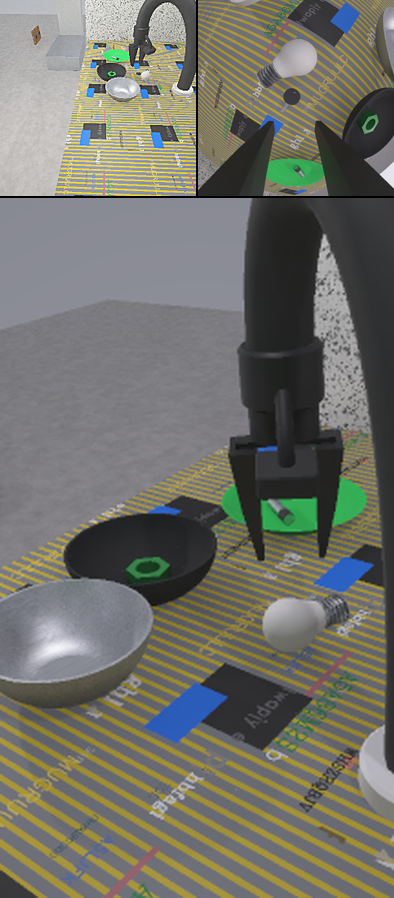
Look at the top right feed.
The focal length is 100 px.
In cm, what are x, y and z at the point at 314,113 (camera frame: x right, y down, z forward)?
(3.1, 2.6, 15.9)

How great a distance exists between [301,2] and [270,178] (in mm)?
407

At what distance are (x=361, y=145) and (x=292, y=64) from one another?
0.702 feet

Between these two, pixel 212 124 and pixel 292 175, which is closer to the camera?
pixel 212 124

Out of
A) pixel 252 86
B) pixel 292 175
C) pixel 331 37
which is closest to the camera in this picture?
pixel 331 37

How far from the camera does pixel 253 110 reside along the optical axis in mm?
160

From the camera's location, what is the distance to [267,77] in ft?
0.363

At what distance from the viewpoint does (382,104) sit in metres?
0.143

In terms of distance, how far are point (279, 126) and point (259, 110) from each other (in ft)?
0.152

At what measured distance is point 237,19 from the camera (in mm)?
110

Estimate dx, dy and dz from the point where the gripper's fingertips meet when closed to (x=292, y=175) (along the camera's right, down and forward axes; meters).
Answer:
(-0.010, 0.188, 0.102)

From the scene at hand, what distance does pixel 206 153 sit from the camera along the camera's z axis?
0.232 meters

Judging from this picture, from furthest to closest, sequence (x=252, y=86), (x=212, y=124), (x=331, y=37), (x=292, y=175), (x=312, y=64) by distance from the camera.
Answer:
1. (x=292, y=175)
2. (x=212, y=124)
3. (x=252, y=86)
4. (x=331, y=37)
5. (x=312, y=64)

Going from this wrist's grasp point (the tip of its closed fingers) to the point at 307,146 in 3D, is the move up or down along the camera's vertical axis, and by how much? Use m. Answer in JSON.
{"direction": "down", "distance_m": 0.064}

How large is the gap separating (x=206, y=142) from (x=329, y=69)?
41.5 cm

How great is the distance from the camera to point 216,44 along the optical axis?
0.123 metres

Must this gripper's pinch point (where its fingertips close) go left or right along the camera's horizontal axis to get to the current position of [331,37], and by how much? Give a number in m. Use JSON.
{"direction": "right", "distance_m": 0.056}

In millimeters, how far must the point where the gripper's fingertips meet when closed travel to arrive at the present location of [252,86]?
94

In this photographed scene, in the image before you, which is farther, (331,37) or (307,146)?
(307,146)

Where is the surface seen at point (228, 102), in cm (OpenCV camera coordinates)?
(-13.1, 0.8, 15.7)

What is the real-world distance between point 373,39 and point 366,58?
0.153 feet

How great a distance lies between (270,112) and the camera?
16.0cm

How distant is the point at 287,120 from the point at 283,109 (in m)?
0.023

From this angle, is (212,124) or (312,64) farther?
(212,124)

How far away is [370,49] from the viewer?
12.2cm

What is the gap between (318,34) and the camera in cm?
12.2

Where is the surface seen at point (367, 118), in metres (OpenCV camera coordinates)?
(0.125, 0.036, 0.135)
